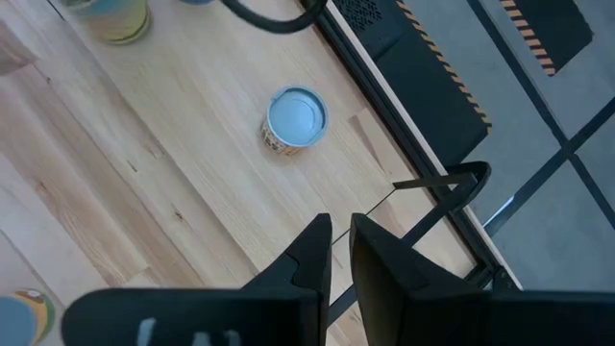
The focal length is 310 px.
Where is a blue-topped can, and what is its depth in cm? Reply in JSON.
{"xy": [295, 117], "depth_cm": 32.4}
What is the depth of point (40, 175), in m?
0.338
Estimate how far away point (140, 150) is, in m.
0.369
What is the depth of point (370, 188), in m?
0.399
